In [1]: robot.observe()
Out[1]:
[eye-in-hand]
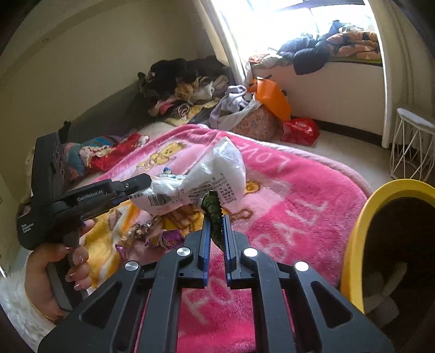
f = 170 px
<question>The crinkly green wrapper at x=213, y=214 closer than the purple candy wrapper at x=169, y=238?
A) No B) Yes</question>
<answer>B</answer>
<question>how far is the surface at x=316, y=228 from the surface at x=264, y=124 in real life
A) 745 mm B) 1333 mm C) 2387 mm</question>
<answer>B</answer>
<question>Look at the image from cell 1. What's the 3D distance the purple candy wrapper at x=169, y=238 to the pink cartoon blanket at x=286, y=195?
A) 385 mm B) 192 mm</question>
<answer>B</answer>
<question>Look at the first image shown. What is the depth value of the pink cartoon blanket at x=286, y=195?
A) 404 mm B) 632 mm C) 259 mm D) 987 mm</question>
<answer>C</answer>
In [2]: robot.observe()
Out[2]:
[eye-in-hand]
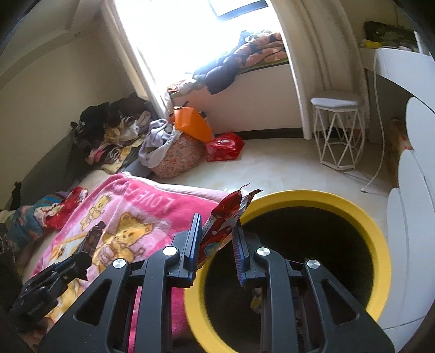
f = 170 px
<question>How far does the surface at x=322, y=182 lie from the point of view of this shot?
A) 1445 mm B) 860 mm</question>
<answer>B</answer>
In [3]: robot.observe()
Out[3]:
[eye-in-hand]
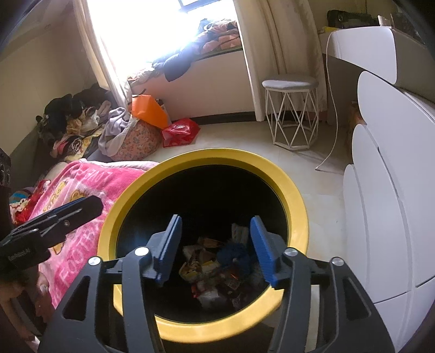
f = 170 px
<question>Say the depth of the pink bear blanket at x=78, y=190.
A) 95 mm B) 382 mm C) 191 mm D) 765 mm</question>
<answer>B</answer>
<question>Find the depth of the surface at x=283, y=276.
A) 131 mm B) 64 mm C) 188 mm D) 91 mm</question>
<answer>B</answer>
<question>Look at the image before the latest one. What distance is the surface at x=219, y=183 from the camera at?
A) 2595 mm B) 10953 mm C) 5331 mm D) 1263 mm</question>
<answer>D</answer>
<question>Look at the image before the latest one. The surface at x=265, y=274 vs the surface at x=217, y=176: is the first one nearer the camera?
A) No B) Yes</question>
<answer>B</answer>
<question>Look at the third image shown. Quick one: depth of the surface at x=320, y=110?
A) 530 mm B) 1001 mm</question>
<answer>B</answer>
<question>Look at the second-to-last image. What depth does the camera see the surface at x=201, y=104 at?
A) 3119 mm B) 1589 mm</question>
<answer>B</answer>
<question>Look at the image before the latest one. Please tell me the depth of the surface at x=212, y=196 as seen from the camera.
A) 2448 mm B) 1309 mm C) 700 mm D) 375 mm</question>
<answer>D</answer>
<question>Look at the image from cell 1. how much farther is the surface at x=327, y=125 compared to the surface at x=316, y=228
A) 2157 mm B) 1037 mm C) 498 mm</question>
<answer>B</answer>
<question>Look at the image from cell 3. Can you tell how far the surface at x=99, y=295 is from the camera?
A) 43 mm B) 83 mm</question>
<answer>A</answer>
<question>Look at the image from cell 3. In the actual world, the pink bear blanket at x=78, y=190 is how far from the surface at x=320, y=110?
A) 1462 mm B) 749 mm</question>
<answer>A</answer>
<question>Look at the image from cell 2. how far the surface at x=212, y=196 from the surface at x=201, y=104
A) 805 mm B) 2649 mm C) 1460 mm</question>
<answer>C</answer>
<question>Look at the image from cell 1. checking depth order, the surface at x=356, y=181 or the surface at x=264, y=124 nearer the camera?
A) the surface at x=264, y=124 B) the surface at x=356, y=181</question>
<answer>B</answer>
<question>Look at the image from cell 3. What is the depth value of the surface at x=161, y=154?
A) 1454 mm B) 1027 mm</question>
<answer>A</answer>
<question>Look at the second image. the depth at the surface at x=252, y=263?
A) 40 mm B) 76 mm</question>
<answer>B</answer>
